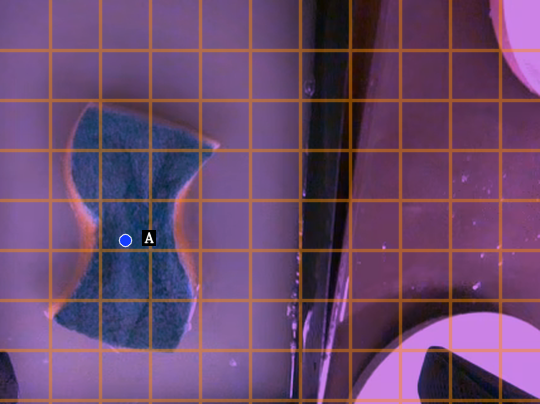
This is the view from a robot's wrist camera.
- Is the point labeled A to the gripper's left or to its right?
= left
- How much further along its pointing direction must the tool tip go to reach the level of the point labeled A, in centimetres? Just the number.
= 10.8
